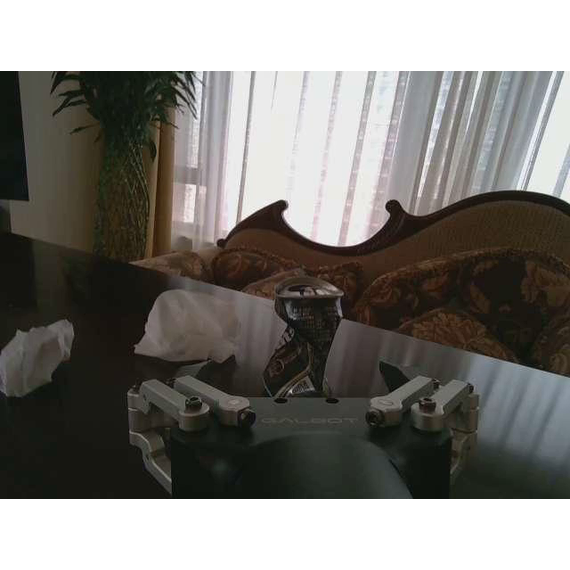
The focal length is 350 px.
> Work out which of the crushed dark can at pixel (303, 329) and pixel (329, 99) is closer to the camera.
The crushed dark can at pixel (303, 329).
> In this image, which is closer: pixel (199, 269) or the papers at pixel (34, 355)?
The papers at pixel (34, 355).
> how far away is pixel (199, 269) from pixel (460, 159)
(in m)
1.57m.
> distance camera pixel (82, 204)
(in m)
2.64m.
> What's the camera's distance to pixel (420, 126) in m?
1.99m.
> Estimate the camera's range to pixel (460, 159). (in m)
1.96m.
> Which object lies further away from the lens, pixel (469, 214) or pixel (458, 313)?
Pixel (469, 214).
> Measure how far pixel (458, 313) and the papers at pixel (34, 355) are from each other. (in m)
1.28m.
